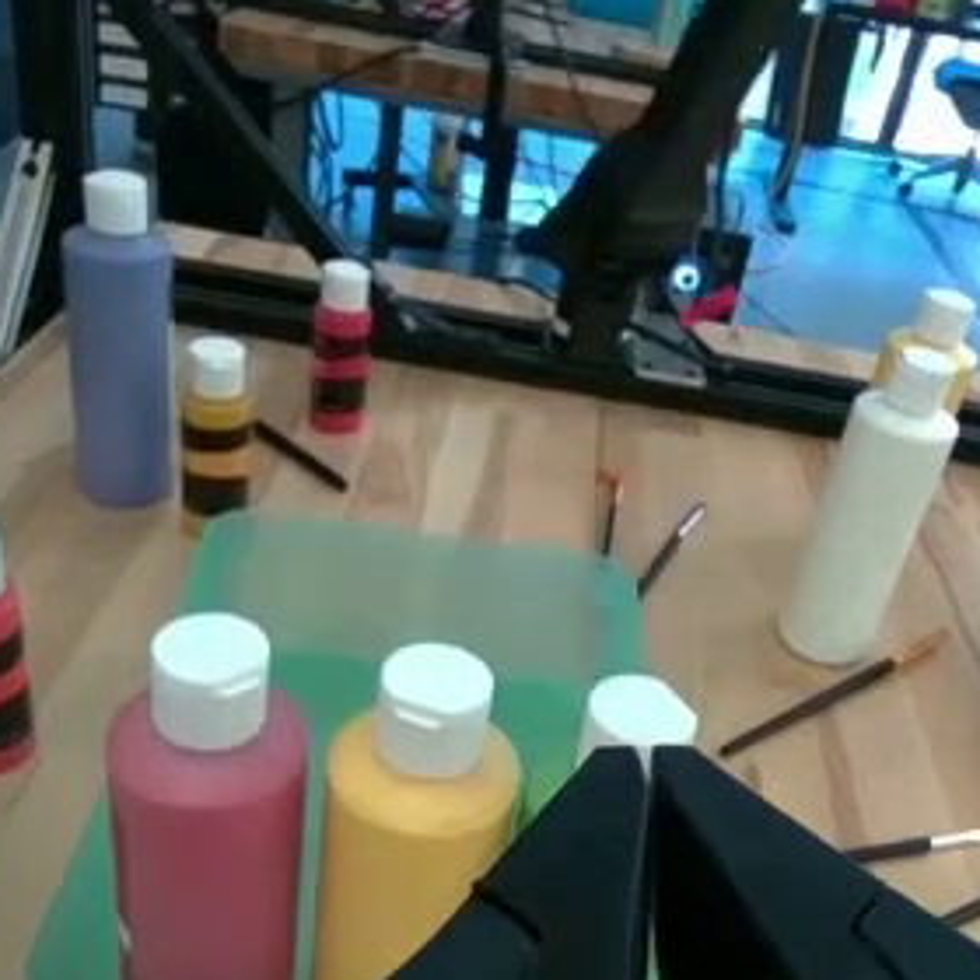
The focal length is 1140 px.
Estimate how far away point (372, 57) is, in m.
1.626
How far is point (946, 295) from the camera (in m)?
0.603
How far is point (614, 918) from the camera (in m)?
0.071
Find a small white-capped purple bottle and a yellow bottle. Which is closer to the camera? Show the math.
Small white-capped purple bottle: pixel (113, 250), depth ≈ 52.1 cm
Yellow bottle: pixel (421, 764), depth ≈ 27.4 cm
Depths: 27.4 < 52.1
Closer to the camera: yellow bottle
